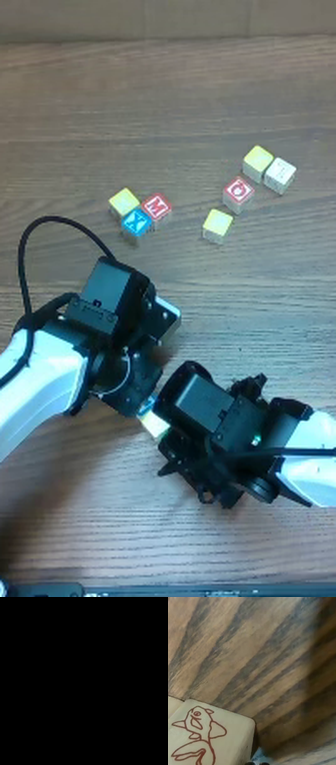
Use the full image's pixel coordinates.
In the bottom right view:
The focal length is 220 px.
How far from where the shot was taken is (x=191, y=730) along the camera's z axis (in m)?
0.079

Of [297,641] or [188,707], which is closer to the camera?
[297,641]

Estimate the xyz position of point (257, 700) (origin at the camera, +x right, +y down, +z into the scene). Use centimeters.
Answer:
(0.2, 0.7, 7.9)

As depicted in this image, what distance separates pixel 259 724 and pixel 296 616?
0.044m

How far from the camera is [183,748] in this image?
0.239 feet

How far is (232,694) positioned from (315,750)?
3.8 centimetres

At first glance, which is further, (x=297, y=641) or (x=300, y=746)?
(x=300, y=746)

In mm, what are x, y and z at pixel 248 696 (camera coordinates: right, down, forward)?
(-1, 6, 80)

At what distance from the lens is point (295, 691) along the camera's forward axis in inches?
2.82

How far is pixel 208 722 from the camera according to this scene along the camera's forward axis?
82 mm

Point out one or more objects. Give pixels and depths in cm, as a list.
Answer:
- fish (201,742): 7.5 cm

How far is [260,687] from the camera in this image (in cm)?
7.6

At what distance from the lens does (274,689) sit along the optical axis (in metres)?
0.074

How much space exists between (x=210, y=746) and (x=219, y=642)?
1.36 inches

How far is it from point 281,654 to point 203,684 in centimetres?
3.4

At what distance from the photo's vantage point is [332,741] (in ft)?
0.255

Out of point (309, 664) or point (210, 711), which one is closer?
point (309, 664)

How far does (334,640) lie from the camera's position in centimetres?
5.8
